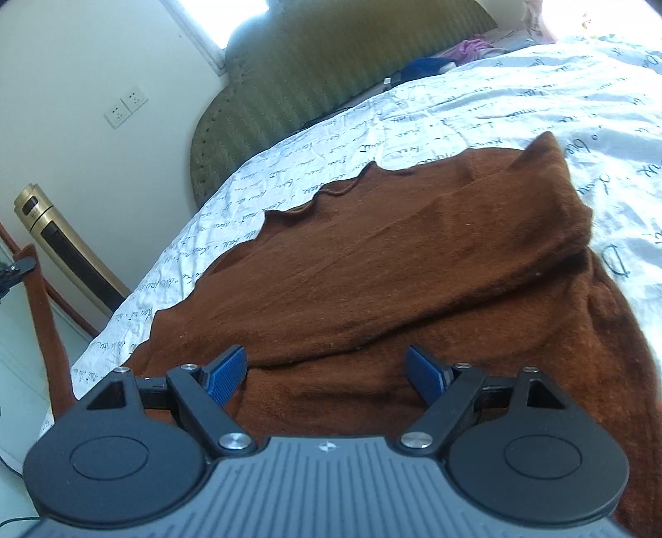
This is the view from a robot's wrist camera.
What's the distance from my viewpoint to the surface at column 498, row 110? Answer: Roughly 31.2 centimetres.
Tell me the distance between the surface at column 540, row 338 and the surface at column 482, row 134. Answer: About 27.5 centimetres.
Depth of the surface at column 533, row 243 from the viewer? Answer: Depth: 14.4 centimetres.
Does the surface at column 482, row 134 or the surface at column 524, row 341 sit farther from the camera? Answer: The surface at column 482, row 134 is the farther one.
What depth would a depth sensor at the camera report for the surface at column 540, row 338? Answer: I'd say 11.1 centimetres.
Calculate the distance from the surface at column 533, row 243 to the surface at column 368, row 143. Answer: About 36.2 centimetres.
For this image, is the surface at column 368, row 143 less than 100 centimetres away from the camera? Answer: Yes.
